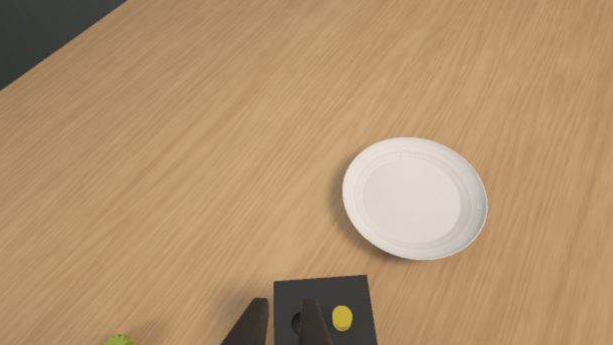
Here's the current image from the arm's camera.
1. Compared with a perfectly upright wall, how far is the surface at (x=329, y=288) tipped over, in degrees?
~90°
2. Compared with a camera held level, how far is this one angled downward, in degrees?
~57°
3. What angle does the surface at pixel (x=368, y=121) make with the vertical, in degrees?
~90°
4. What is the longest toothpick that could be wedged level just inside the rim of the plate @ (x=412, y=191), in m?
~0.16 meters
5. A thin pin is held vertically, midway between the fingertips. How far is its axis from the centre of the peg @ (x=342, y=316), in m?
~0.03 meters
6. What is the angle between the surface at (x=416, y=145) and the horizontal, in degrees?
~34°
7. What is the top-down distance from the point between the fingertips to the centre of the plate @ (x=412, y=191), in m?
~0.20 meters
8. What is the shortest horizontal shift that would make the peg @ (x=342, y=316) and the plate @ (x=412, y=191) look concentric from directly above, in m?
~0.18 meters
